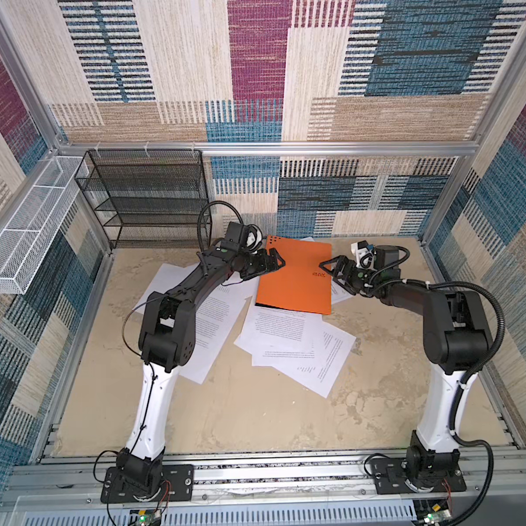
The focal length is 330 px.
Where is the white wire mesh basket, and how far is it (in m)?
(7, 266), 0.713 m
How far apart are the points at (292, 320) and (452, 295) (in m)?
0.48
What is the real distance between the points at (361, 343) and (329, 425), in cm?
25.9
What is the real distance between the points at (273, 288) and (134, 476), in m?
0.63
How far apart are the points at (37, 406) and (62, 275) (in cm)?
36.2
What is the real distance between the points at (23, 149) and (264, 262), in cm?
67.4
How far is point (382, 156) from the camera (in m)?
1.03
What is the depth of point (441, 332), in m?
0.56
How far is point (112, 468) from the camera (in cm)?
76.6
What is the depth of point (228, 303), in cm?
106.5
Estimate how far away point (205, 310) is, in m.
1.04
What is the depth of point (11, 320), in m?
0.78
